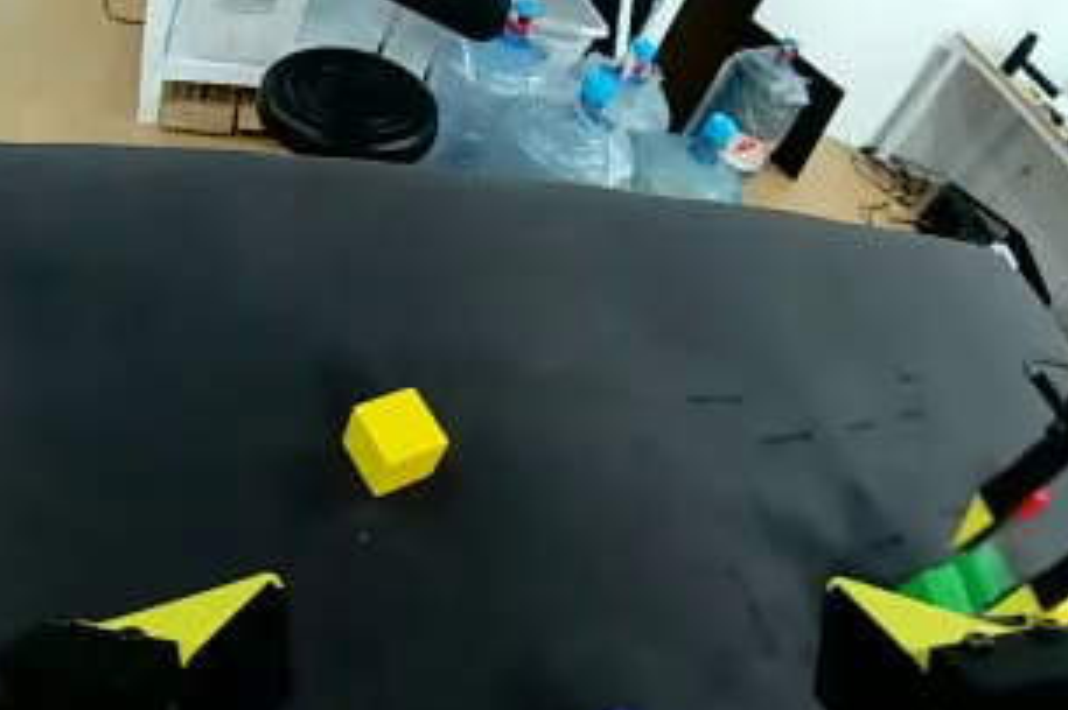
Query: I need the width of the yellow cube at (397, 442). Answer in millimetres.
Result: Best guess: 39 millimeters.
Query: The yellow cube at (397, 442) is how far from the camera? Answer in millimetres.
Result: Roughly 291 millimeters.
